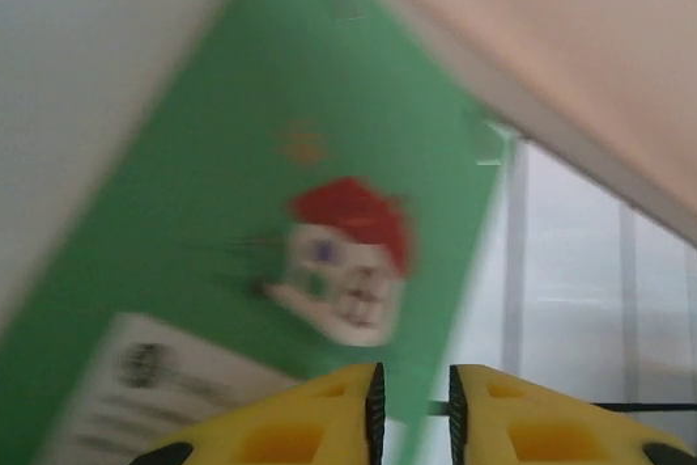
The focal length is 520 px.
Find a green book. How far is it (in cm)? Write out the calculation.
Location: (290, 210)
Opposite edges: (104, 183), (428, 398)
Apparent size = √((428 − 104)² + (398 − 183)²) = 389 px
Physical size ≈ 8.3 cm
Depth = focal length × physical size / apparent size = 520 × 8.3 / 389 = 11.1 cm
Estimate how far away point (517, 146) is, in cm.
19.4
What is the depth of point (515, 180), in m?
0.191
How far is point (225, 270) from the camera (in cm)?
9.6
